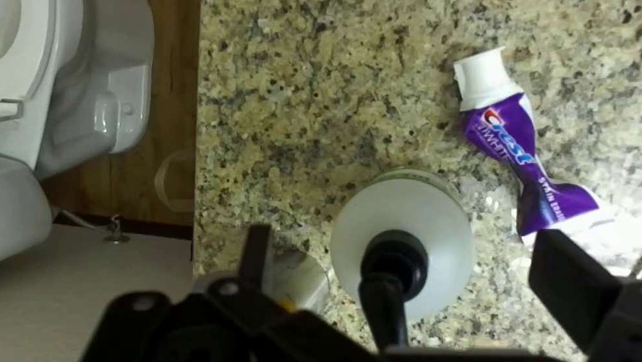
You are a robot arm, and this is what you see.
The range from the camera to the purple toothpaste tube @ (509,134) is 0.287 metres.
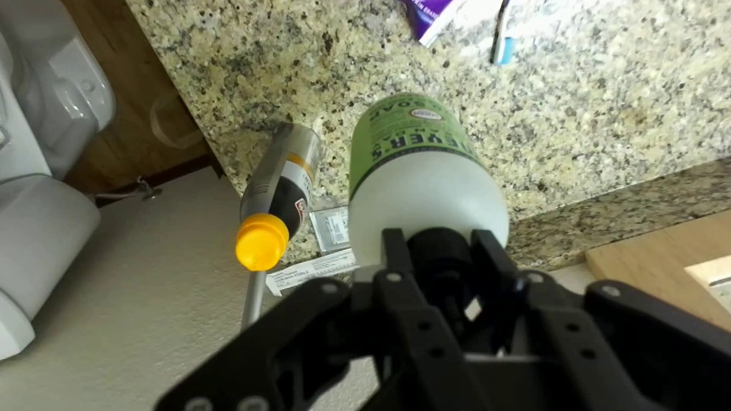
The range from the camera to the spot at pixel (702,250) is 0.379 metres.
